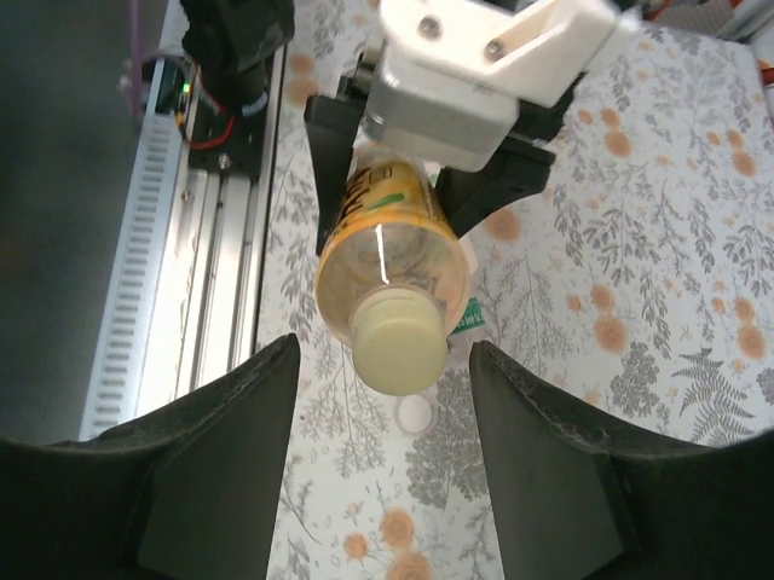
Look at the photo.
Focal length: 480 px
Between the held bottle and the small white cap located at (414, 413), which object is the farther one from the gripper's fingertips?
small white cap
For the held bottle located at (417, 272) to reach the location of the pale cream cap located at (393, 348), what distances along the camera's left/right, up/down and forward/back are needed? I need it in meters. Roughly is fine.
left by 0.01; down by 0.02; back by 0.03
